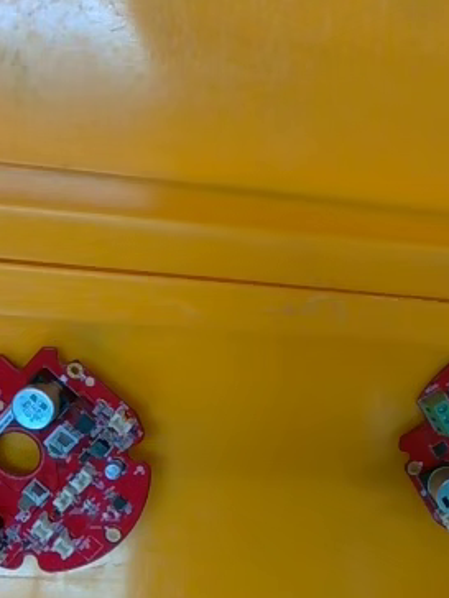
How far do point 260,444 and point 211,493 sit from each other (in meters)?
0.031

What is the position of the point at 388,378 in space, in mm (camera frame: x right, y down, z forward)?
(68, 33, 262)

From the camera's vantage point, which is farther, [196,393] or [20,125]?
[196,393]

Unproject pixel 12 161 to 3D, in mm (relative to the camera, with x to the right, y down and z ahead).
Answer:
(-74, -47, 236)

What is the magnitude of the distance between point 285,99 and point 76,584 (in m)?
0.220

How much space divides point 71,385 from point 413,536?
166 mm

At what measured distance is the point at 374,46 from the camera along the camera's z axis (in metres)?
0.232

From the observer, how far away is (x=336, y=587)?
11.28 inches

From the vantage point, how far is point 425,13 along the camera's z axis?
230mm

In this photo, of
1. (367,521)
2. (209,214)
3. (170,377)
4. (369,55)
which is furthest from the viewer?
(367,521)

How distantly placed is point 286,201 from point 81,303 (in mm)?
91

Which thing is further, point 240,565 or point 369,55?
point 240,565

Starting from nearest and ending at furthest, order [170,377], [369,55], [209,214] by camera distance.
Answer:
[209,214] → [369,55] → [170,377]

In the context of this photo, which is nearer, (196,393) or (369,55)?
(369,55)

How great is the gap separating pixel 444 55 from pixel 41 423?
0.196 meters

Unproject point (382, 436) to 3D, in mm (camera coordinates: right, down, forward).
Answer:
(67, 59, 269)

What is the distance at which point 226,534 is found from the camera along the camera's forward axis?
276mm

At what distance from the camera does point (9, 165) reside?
0.776ft

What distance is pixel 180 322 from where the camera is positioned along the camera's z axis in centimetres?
18.6

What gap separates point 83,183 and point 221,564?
0.565 feet

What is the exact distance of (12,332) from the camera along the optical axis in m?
0.250

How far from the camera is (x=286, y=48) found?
0.759 feet

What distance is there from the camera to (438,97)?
0.237 meters
